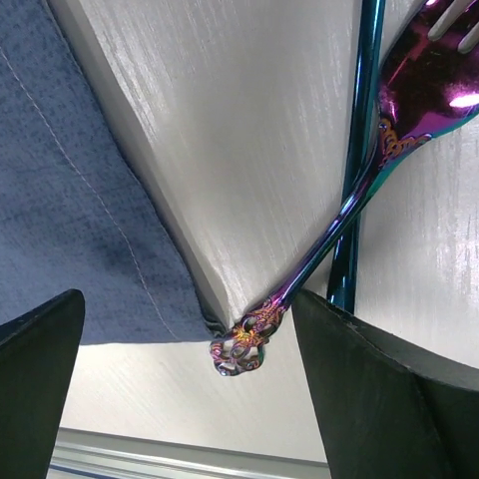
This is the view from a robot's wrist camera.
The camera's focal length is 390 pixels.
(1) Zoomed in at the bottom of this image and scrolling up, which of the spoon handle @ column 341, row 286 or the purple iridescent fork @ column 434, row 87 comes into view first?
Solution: the spoon handle
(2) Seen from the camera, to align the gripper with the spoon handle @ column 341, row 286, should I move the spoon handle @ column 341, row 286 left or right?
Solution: left
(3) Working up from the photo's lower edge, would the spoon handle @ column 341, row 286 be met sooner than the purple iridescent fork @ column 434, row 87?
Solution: yes
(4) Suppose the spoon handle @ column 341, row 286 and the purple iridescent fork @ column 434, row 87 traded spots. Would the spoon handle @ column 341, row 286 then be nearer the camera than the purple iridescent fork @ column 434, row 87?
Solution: yes
